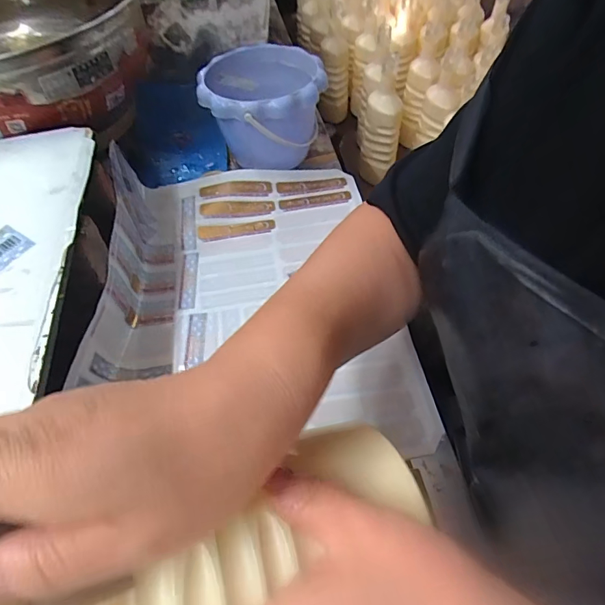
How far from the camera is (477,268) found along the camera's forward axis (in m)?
0.23

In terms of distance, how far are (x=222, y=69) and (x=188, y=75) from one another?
22.6 centimetres

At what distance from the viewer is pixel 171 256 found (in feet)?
1.68

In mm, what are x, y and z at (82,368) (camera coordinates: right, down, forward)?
(-186, 57, 368)

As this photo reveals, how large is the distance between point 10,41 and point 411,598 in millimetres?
720

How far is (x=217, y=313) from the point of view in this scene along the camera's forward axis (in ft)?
1.49

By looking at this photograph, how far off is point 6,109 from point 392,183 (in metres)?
0.37

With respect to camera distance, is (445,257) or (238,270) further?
(238,270)

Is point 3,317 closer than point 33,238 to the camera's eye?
Yes

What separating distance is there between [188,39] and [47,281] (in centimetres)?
55.7

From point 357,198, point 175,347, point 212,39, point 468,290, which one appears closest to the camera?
point 468,290

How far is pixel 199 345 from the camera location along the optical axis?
1.410 feet

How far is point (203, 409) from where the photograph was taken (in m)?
0.16

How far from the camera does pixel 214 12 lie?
67.1cm

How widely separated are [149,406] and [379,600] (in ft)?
0.37

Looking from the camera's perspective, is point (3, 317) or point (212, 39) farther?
point (212, 39)

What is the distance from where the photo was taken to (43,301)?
30.7cm

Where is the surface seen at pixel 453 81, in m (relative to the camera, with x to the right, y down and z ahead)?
(0.306, -0.446, 0.893)

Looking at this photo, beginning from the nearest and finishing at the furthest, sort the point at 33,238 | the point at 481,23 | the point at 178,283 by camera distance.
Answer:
the point at 33,238 → the point at 178,283 → the point at 481,23

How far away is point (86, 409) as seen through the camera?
0.489 ft

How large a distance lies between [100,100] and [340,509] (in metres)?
0.47

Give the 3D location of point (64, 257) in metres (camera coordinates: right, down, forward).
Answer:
(-0.181, -0.033, 0.333)

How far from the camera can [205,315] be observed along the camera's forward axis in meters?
0.45
